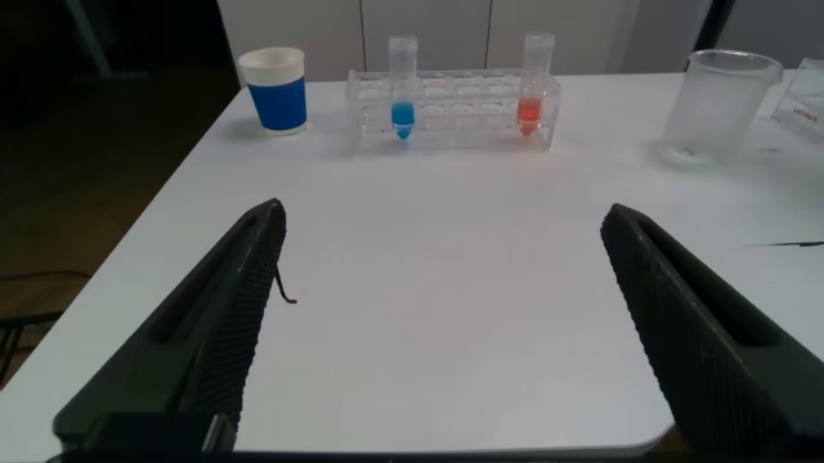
What would the coordinates of the blue-and-white paper cup be in the camera's reference frame (x right, y down, z forward), in cm?
[-16.8, -20.8, 52.1]

where is the blue-pigment tube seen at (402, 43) relative to the camera? answer as x, y, z in cm, using x right, y down, z forward.
[-0.2, -20.4, 45.3]

